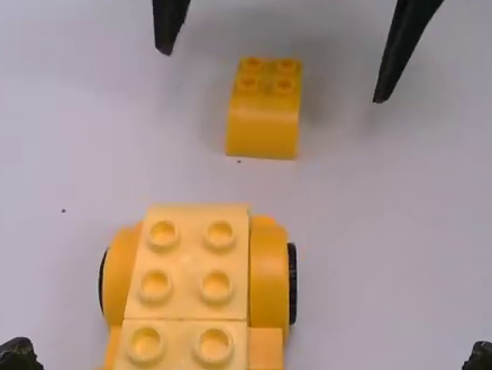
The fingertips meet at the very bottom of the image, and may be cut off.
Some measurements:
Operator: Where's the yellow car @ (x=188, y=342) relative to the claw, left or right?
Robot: left
